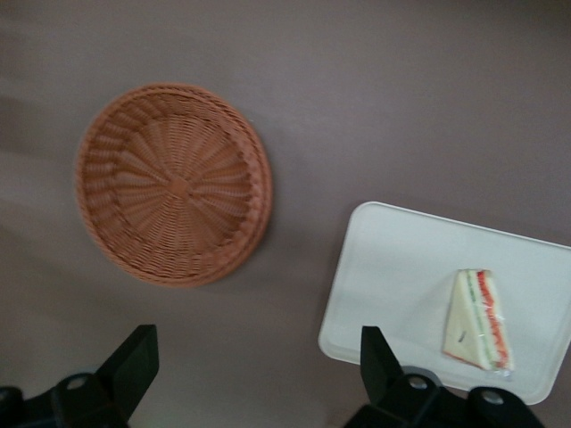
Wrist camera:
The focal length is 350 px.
How far should the jaws open to grab the sandwich?
1) 8 centimetres
2) 15 centimetres
=> 1
What's the z-distance of the tray from the camera?
1) 54 centimetres
2) 27 centimetres
=> 1
How much distance lies between the tray at (392, 277) and the sandwich at (480, 320), point to point?
1) 13 centimetres
2) 28 centimetres
3) 57 centimetres
=> 1
Looking at this photo, what's the depth of the sandwich?
1) 90 centimetres
2) 49 centimetres
=> 2
